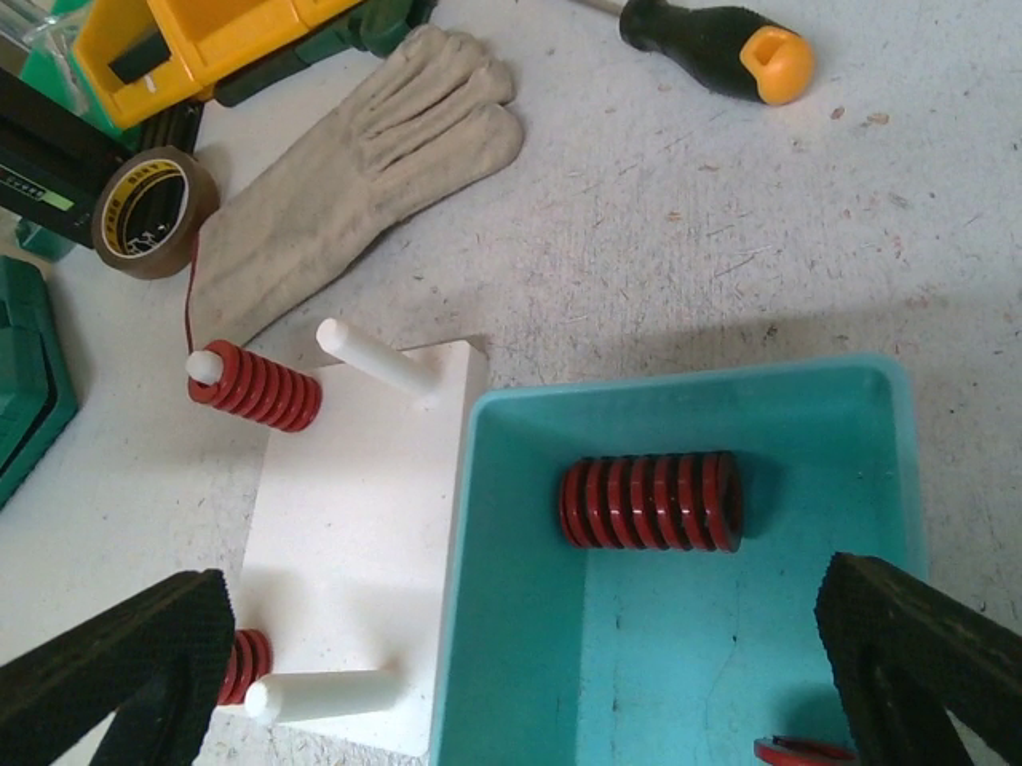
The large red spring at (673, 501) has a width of 1.1 inches.
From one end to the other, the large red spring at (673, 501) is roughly 2.2 inches.
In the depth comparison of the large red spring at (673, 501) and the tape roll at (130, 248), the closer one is the large red spring.
